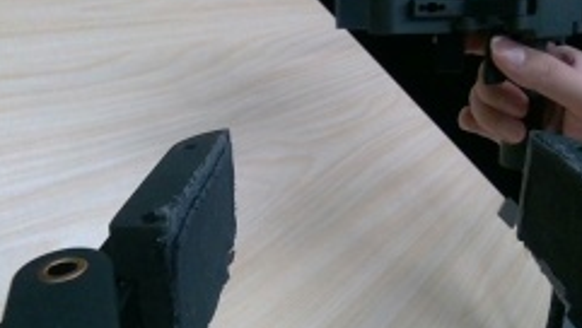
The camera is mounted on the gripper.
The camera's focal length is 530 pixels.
**How far apart are the spot at pixel [329, 92] and the spot at pixel [254, 75] in real space, point to point? Reply in plain English.**
Going straight from the spot at pixel [329, 92] to the spot at pixel [254, 75] covers 8 cm.

**Tell me the distance between the spot at pixel [377, 268] and the spot at pixel [542, 83]. Reply in plain English.**
The actual distance between the spot at pixel [377, 268] and the spot at pixel [542, 83] is close to 18 cm.

**Tell me which of the spot at pixel [102, 90] and the spot at pixel [254, 75] sits nearer to the lens. Reply in plain English.**
Of the spot at pixel [102, 90] and the spot at pixel [254, 75], the camera is closer to the spot at pixel [102, 90].

**Say how much deeper the spot at pixel [329, 92] sits than the spot at pixel [542, 83]. Reply in plain English.**
The depth of the spot at pixel [329, 92] minus the depth of the spot at pixel [542, 83] comes out to 24 cm.

